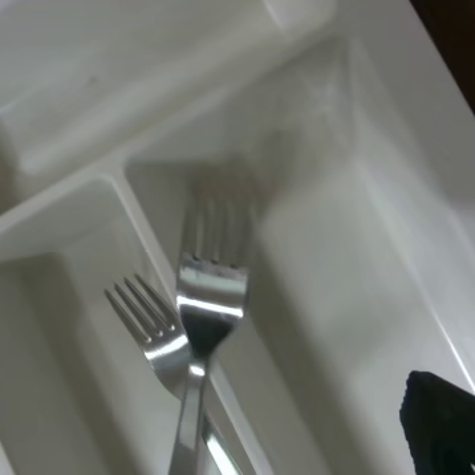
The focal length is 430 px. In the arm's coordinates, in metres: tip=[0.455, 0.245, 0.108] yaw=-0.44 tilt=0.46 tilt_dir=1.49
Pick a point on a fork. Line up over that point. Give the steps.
Fork: pixel (147, 315)
Going straight down, the gripper lands at: (221, 332)
Offset right in the image ≈ -0.043 m
Offset up in the image ≈ -0.005 m (measured parallel to the ground, though from here the point appears above the landing spot)
Image right, in the arm's axes = (cos(yaw), sin(yaw)) = (cos(-0.44), sin(-0.44)) = (0.905, -0.426)
Image up, in the arm's axes = (-sin(yaw), cos(yaw)) = (0.426, 0.905)
Move = offset right · image right + offset up · image up = -0.043 · (0.905, -0.426) + (-0.005) · (0.426, 0.905) = (-0.041, 0.014) m
Goal = tip + move = (0.455, 0.245) + (-0.041, 0.014) = (0.414, 0.259) m
Distance to move = √((-0.041)² + 0.014²) = 0.043 m
Lined up before the move (within 0.02 m)? 0.043 ≥ 0.02, so no
